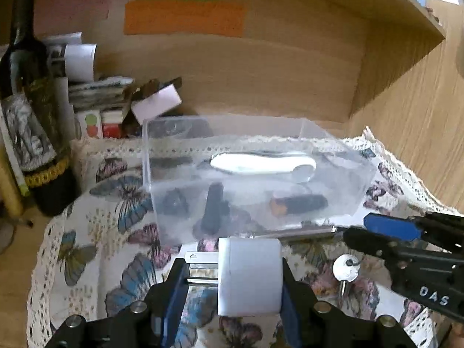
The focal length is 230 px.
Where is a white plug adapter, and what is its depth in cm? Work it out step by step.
Position in the image: (250, 277)
Edges: (232, 237), (235, 316)
Span in the image = √((235 − 232)² + (316 − 237)²) = 79 px
Physical span ≈ 3.4 cm
Depth = focal length × physical span / span in the image = 230 × 3.4 / 79 = 9.9 cm
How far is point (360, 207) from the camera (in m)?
0.29
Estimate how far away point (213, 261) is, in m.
0.13
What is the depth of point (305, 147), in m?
0.36
